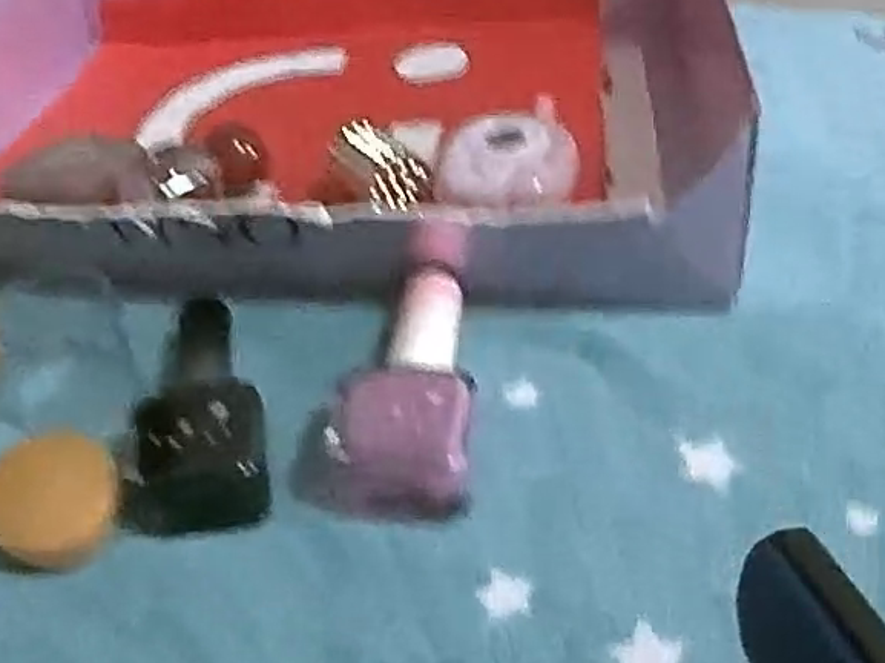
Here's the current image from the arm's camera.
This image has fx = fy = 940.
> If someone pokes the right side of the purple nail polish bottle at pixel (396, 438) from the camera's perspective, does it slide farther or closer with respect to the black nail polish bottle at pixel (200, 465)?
closer
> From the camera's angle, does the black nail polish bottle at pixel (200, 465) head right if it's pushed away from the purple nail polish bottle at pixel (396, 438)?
no
